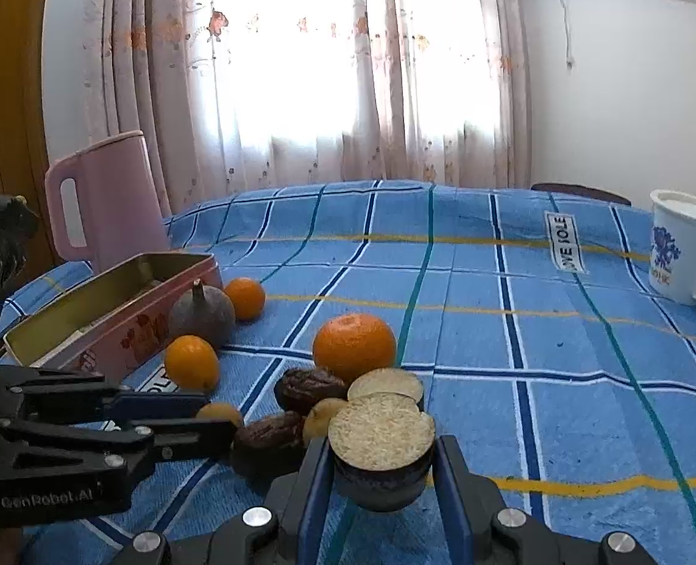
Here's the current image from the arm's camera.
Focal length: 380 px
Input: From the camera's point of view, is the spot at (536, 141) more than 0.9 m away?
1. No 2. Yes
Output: 2
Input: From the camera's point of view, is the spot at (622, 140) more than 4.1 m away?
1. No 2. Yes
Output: 1
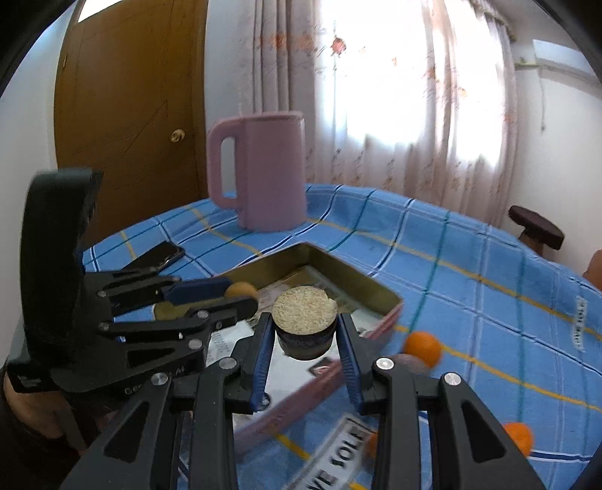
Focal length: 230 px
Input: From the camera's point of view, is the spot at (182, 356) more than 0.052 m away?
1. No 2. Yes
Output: 2
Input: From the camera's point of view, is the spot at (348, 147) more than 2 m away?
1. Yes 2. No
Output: 2
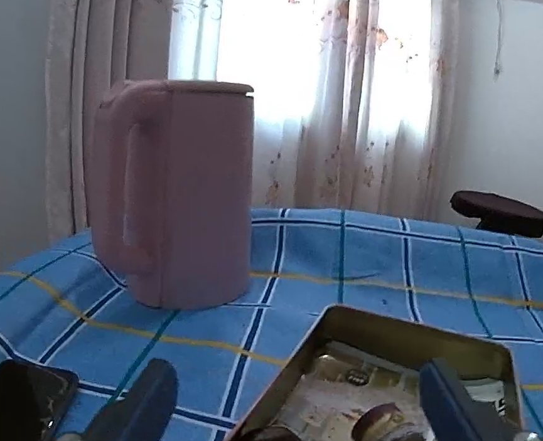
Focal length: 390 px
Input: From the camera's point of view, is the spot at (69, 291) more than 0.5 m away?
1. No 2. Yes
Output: 1
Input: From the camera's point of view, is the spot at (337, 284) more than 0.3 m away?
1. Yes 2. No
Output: 1
